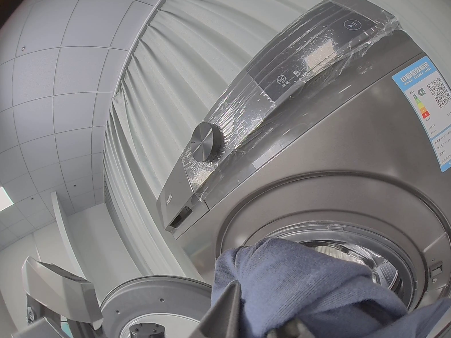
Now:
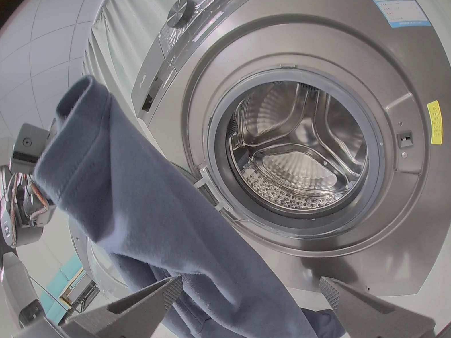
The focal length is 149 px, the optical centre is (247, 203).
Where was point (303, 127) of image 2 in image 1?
hidden
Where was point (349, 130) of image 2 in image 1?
hidden
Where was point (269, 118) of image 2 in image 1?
hidden
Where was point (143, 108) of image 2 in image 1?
[172, 225]
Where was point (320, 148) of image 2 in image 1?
hidden
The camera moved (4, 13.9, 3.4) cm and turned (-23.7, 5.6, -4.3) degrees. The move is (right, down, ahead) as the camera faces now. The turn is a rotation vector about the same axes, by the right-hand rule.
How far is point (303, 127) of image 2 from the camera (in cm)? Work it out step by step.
Same point in image 1: hidden, so can't triangulate
Depth by eye ~ 43.0 cm
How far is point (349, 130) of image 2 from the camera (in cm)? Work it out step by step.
Same point in image 1: hidden, so can't triangulate
Depth by eye ~ 37.2 cm
